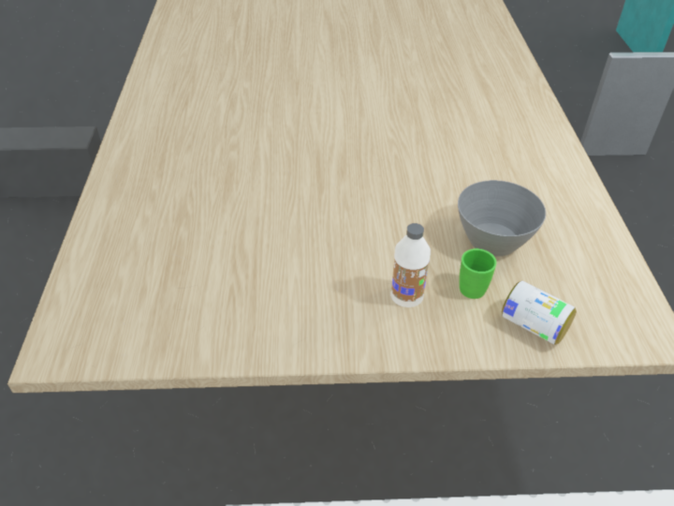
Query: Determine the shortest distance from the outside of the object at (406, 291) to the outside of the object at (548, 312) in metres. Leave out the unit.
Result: 0.144
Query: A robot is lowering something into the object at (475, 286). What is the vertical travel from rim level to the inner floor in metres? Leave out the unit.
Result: 0.072
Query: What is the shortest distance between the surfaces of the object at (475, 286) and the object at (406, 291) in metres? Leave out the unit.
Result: 0.065
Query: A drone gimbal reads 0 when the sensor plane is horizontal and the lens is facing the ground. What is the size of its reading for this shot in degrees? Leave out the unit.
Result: 46
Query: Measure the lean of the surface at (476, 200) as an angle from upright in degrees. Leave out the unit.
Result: 22
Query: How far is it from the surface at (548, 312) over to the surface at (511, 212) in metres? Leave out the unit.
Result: 0.310
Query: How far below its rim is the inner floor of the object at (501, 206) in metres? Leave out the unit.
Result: 0.087
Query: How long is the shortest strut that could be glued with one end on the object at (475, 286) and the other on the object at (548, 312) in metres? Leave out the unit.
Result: 0.046
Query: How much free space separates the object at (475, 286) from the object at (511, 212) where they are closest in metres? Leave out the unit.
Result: 0.038
